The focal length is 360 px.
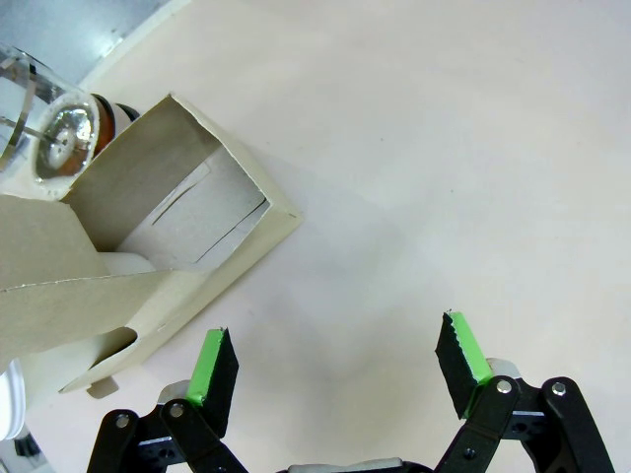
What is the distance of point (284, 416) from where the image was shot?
238mm

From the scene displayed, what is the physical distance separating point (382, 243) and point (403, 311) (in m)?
0.048

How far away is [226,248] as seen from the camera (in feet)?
0.820

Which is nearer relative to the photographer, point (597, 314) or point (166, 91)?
point (597, 314)

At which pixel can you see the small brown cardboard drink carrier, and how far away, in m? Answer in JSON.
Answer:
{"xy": [167, 226], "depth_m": 0.258}

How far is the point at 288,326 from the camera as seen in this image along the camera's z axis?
0.791ft

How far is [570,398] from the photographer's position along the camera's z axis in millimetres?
76

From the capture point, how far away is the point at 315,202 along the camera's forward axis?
0.243 metres

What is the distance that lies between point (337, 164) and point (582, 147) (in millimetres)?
193

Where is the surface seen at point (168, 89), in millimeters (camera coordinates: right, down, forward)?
(-125, -129, 267)

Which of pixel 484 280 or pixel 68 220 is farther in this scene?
pixel 484 280

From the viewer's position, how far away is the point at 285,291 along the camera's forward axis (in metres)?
0.243

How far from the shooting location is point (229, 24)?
0.262 metres

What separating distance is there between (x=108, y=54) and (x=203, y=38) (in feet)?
0.366

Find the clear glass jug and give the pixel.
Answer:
(53, 139)

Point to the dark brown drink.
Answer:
[110,106]

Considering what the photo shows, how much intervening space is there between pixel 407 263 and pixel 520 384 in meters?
0.146

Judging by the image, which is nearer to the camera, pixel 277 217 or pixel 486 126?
pixel 277 217

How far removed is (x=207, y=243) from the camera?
252mm

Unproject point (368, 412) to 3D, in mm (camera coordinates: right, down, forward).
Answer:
(37, 120, 229)
